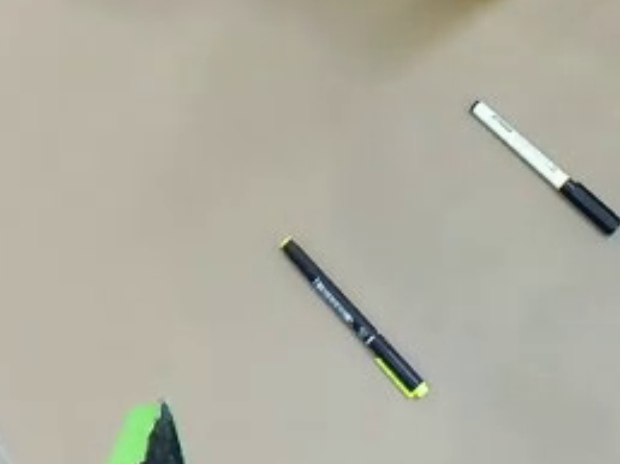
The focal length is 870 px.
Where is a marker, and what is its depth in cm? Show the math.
Position in the image: (575, 193)
Endpoints: (475, 102), (616, 229)
Size in the image = sqrt((616 - 475)^2 + (229 - 102)^2) = 190 px
Actual size ≈ 13.8 cm
Depth = focal length * actual size / size in the image = 870 * 13.8 / 190 = 63.2 cm
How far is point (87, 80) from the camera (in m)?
0.606
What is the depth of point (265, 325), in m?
0.542
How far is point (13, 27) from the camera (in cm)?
61.8
